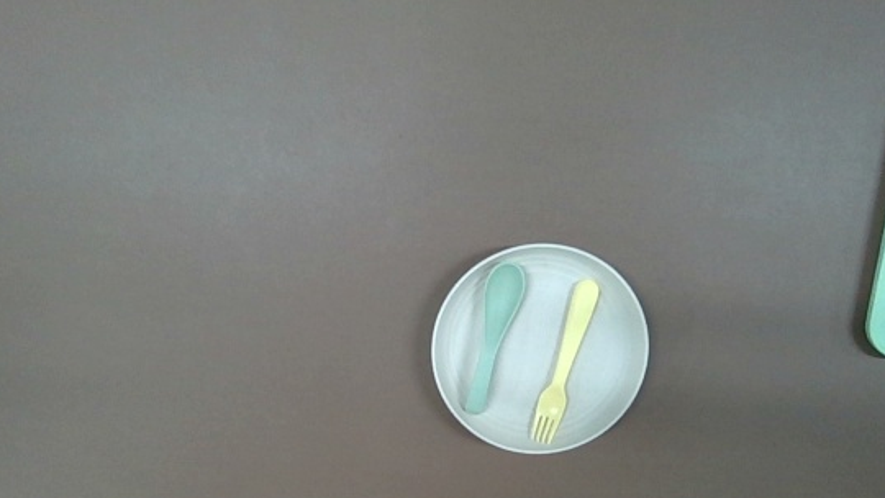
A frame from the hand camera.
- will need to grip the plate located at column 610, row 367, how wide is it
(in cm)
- around 20.3 cm
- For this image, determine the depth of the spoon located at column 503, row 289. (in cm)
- around 58.6 cm
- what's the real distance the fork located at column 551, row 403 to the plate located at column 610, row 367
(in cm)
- around 6.6 cm
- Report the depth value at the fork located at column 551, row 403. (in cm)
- around 60.7 cm
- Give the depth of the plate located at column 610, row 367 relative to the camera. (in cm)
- around 60.5 cm
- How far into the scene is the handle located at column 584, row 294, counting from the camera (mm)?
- around 589 mm
